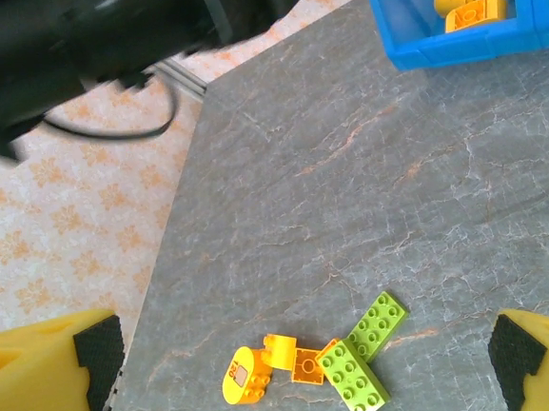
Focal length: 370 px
From the camera's perspective, if the gripper moves sideways to knock the lime green lego at pixel (362,393) aside, is the gripper side closest to the lime green lego at pixel (362,393) its right or left?
Right.
Which way, right or left, should the robot turn its wrist to bring the lime green lego at pixel (362,393) to the middle of the picture?
Right.
